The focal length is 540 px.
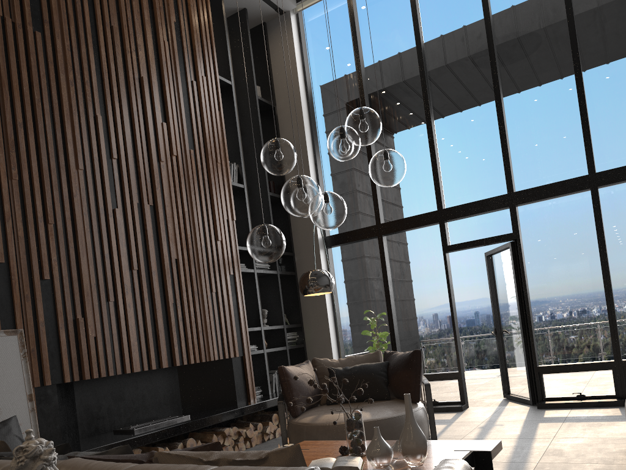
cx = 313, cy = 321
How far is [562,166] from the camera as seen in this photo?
19.9 feet

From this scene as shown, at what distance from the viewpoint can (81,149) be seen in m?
4.71

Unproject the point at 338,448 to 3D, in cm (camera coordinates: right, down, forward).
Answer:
(18, 85, 363)

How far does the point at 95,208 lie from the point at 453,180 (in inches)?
168

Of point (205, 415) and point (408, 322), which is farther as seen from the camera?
point (408, 322)

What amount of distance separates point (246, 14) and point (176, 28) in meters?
1.85

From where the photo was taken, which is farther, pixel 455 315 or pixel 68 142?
pixel 455 315

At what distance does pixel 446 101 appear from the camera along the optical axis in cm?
674

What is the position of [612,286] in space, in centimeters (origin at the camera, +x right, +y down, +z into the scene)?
(328, -40, 587)

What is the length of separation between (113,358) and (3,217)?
1.42 meters

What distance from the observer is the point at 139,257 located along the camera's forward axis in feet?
16.7

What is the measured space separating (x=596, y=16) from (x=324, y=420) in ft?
17.3

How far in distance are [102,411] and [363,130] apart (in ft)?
11.8

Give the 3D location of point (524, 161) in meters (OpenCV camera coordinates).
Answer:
(2.49, -1.88, 6.28)

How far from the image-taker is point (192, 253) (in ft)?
18.8

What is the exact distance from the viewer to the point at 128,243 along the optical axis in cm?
502

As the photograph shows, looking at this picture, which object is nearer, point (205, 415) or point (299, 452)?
point (299, 452)

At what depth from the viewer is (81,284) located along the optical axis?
4539mm

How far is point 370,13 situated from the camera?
723 cm

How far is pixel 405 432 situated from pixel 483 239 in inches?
165

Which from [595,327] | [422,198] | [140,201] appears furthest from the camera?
[422,198]

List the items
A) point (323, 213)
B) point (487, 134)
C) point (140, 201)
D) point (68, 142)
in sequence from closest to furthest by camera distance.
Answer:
1. point (323, 213)
2. point (68, 142)
3. point (140, 201)
4. point (487, 134)

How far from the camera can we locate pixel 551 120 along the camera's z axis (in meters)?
6.12
